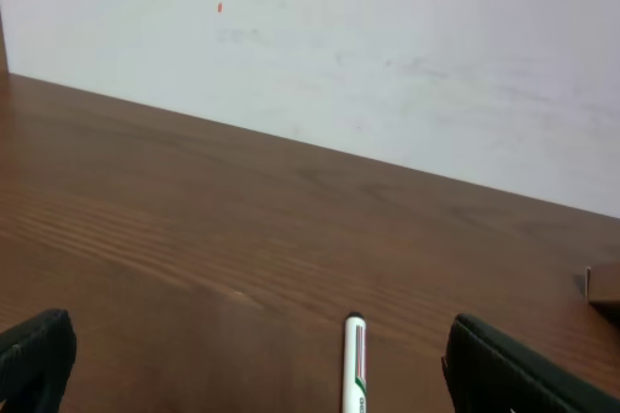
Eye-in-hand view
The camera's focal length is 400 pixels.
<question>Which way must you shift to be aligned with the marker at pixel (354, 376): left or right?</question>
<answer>right</answer>
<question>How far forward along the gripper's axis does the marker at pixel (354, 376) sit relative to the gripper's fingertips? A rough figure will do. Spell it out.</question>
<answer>one hundred fifteen millimetres</answer>
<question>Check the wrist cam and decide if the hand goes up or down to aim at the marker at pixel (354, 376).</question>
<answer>down</answer>
